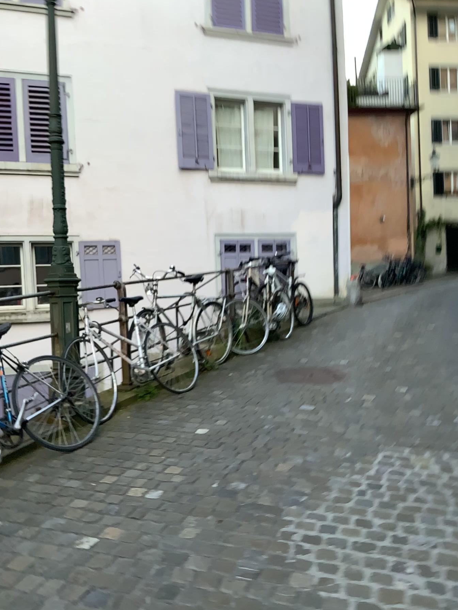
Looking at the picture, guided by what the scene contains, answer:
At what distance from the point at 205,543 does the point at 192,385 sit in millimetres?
2622

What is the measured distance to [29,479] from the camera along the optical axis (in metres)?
3.05

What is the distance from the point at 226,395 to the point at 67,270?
5.44 feet

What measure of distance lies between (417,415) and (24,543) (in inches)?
109

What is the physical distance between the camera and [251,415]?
4.06 m

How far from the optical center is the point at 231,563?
222 cm

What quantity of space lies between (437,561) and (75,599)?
4.64 feet

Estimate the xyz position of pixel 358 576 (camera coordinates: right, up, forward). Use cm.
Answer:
(50, -105, 212)

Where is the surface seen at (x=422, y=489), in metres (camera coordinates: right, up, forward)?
(0.99, -0.95, 2.82)

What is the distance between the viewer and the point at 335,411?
4112 mm

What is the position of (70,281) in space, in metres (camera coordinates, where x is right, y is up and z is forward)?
(-1.18, 0.18, 4.04)

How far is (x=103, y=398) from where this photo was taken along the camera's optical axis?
14.7 ft

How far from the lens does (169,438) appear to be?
3632 millimetres

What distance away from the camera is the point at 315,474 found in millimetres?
3032

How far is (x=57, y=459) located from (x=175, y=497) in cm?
95

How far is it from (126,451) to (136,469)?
0.30 meters

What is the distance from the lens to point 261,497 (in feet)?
9.12

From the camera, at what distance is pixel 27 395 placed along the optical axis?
3376mm
